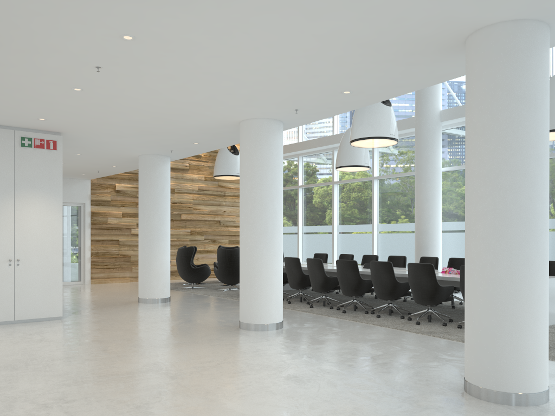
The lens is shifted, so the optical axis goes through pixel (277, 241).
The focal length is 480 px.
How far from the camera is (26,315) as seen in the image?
7.65m

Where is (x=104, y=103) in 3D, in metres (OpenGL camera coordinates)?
(-2.24, 1.79, -6.23)

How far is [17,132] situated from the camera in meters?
7.56

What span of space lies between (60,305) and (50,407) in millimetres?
4521

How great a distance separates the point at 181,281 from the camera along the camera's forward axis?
15281 millimetres

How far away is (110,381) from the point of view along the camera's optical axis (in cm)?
450

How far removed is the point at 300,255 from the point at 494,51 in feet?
42.3

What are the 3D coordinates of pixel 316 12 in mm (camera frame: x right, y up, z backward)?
(305, 1779, -3731)

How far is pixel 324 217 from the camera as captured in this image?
15.9 metres

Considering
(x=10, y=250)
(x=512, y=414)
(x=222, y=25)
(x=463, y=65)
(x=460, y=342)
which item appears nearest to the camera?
(x=512, y=414)

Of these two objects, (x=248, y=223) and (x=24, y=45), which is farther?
(x=248, y=223)

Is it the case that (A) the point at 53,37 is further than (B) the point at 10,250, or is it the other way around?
(B) the point at 10,250

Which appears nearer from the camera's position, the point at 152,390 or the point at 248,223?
the point at 152,390

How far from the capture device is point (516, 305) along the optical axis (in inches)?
152

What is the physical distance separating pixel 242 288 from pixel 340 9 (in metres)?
4.37

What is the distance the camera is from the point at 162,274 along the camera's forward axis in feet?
33.0

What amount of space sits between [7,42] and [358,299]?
8.22 m

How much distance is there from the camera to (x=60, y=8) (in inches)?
145

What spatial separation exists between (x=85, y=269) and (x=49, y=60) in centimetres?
1033

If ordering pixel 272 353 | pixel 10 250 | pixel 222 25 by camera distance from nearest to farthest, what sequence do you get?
pixel 222 25, pixel 272 353, pixel 10 250

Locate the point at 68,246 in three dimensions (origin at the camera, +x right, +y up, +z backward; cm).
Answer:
(-609, -14, -1396)

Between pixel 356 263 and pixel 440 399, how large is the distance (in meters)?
4.58

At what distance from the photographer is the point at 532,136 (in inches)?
152
